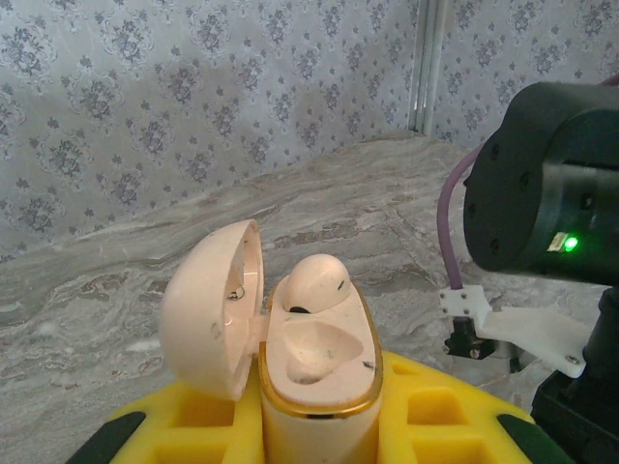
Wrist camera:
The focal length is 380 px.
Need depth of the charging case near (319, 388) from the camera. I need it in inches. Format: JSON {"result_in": 2.4}
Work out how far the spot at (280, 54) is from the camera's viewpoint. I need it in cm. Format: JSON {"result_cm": 63.4}
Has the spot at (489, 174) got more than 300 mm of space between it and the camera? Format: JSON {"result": false}
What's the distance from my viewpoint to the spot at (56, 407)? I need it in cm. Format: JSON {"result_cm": 30.3}
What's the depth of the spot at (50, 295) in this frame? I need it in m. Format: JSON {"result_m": 0.419}
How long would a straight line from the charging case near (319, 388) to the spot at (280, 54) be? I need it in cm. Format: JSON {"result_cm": 66.1}
